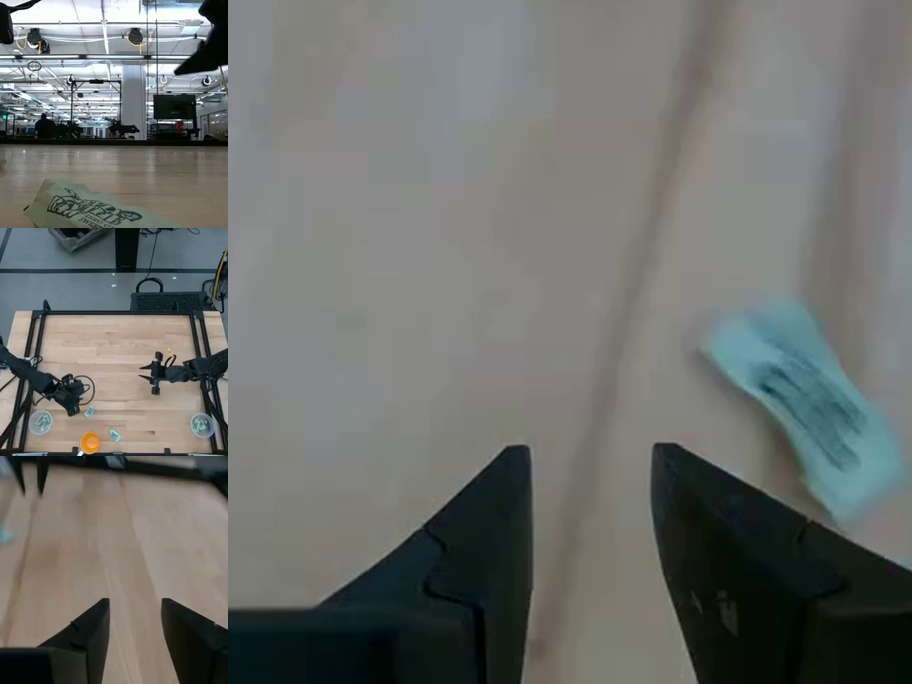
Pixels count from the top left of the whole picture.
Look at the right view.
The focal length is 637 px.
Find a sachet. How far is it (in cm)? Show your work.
Location: (807, 408)
Endpoints: (740, 312), (882, 497)
Span in the image = sqrt((882 - 740)^2 + (497 - 312)^2) = 233 px
True span: about 6.2 cm
Depth = focal length * true span / span in the image = 637 * 6.2 / 233 = 17.0 cm
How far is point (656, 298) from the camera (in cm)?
17.1
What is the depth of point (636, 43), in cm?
18.3
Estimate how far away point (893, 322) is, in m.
0.18
